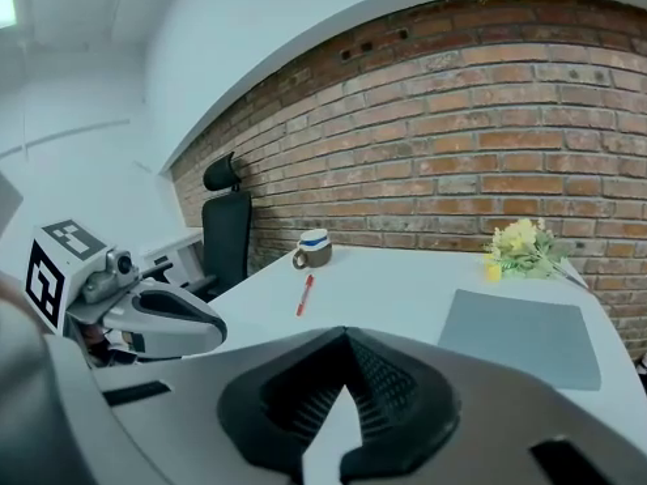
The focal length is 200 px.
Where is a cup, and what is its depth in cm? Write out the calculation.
Position in the image: (314, 252)
Endpoints: (312, 230), (312, 267)
Size in pixels = 267 − 230 = 37 px
True size ≈ 9.9 cm
Distance = focal length × true size / size in pixels = 200 × 9.9 / 37 = 53.5 cm
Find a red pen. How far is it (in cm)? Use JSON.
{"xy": [310, 279], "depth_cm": 47.2}
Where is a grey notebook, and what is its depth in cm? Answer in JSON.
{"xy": [479, 315], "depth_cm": 26.9}
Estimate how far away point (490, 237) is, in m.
0.510
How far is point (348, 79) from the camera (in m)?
0.552
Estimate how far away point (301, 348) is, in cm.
8.1
